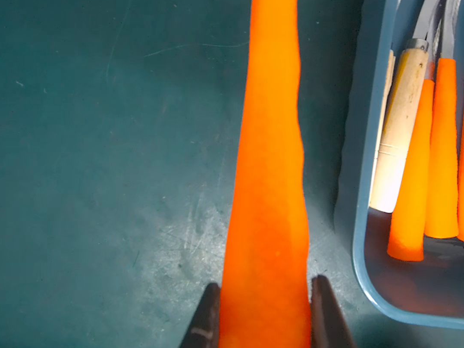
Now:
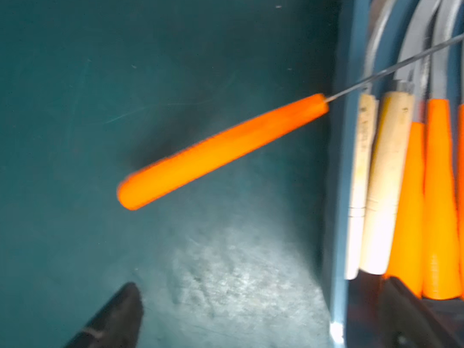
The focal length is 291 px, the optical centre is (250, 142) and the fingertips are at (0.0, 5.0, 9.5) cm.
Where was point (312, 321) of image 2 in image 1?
[321, 258]
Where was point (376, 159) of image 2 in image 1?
[392, 108]
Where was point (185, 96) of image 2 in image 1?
[221, 39]
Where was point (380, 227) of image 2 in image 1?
[392, 170]
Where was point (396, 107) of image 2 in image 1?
[413, 62]
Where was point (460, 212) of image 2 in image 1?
[461, 161]
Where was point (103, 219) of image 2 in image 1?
[136, 149]
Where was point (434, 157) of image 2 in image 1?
[442, 111]
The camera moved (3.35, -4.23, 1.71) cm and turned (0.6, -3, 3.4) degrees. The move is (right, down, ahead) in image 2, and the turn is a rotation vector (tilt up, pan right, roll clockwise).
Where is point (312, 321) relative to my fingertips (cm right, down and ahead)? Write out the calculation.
Match in image 1: (321, 258)
Lens distortion: small
With the camera's turn undone = (321, 258) rotated by (-0.6, 3, -3.4) degrees = (345, 258)
Shift in y = 258 − 321 = -63 px
Pixels from centre = 258 − 142 = 116 px
Depth = (focal length × move down − pixels from centre × move ahead) ÷ shift = (291 × (-4.23) − 116 × 1.71) ÷ (-63) = (-1230.93 − 198.36) ÷ (-63) = -1429.29 ÷ (-63) = 22.7 cm
Right of the camera ≈ 4.8 cm
Down from the camera ≈ 13.1 cm
Offset = (right, down, depth) − fingertips = (4.8, 13.1, 22.7) − (0.0, 5.0, 9.5) = (4.8, 8.1, 13.2) cm
Between the fingers? no
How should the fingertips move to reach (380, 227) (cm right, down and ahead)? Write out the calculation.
Match in image 1: (392, 170)
Lens distortion: small
With the camera's turn undone = (392, 170) rotated by (-0.6, 3, -3.4) degrees = (413, 165)
Shift in y = 165 − 227 = -62 px
Pixels from centre = 165 − 142 = 23 px
Depth = (focal length × move down − pixels from centre × move ahead) ÷ shift = (291 × (-4.23) − 23 × 1.71) ÷ (-62) = (-1230.93 − 39.33) ÷ (-62) = -1270.26 ÷ (-62) = 20.5 cm
Right of the camera ≈ 9.2 cm
Down from the camera ≈ 5.6 cm
Offset = (right, down, depth) − fingertips = (9.2, 5.6, 20.5) − (0.0, 5.0, 9.5) = (9.2, 0.6, 11.0) cm
Between the fingers? no
